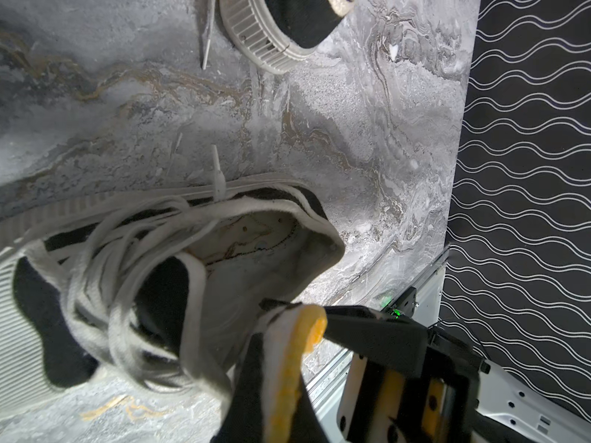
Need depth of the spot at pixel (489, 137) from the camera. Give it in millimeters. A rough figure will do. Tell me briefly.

Approximately 534 mm.

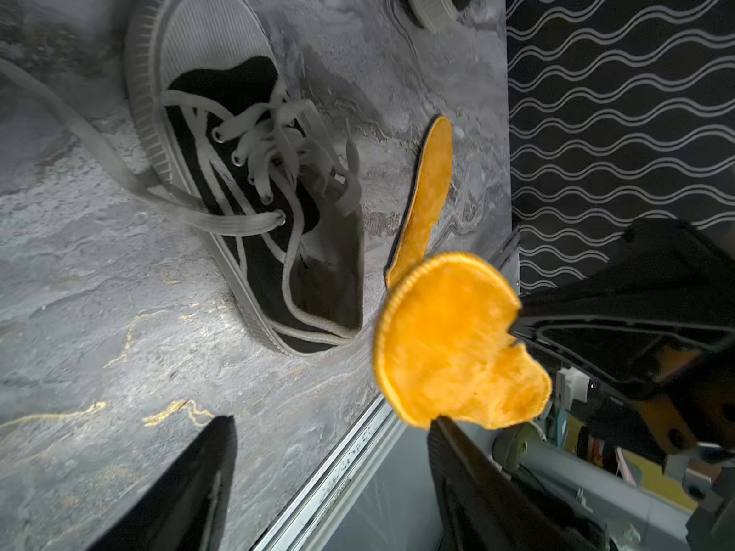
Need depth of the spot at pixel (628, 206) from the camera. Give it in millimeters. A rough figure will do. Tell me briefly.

Approximately 577 mm.

